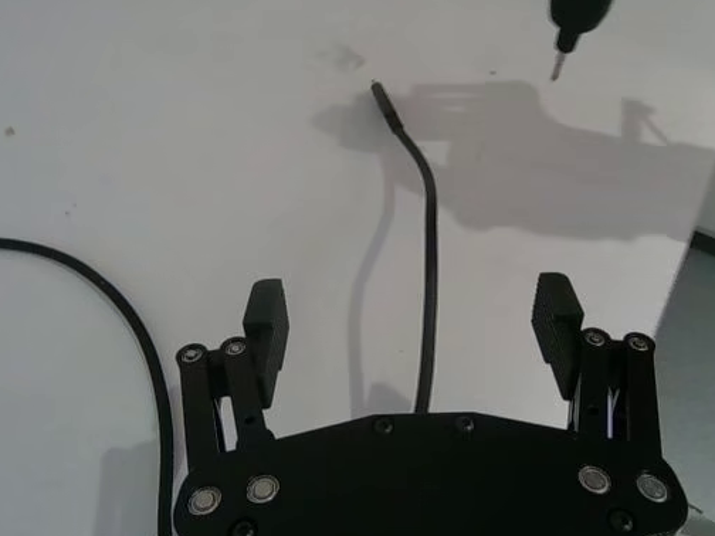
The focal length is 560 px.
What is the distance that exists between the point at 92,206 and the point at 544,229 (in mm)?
232

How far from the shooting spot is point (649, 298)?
269 millimetres

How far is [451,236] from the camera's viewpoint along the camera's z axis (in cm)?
28.7

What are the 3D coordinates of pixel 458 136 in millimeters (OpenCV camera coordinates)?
(59, -76, 318)

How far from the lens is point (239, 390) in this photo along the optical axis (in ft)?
0.47

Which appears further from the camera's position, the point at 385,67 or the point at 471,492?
the point at 385,67

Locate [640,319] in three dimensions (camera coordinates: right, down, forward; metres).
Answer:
(0.138, 0.025, 0.264)

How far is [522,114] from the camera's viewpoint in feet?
1.07

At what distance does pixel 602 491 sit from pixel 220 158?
0.26 meters

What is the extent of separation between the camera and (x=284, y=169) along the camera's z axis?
309 millimetres

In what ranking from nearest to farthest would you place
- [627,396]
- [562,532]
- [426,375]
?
[562,532] → [627,396] → [426,375]

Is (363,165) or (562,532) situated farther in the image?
(363,165)

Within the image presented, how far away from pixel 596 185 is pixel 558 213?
0.104ft

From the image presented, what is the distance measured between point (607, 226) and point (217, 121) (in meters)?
0.23

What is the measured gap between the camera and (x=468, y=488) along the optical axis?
0.334 ft

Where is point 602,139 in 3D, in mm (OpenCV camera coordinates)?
(144, -75, 317)

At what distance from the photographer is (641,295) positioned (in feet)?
0.89

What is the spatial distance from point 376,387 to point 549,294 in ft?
0.37

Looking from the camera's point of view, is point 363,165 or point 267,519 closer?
point 267,519

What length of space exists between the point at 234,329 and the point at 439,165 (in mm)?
141

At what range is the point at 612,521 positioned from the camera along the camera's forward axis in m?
0.10

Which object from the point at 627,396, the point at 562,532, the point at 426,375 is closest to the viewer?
the point at 562,532

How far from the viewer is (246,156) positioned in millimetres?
312
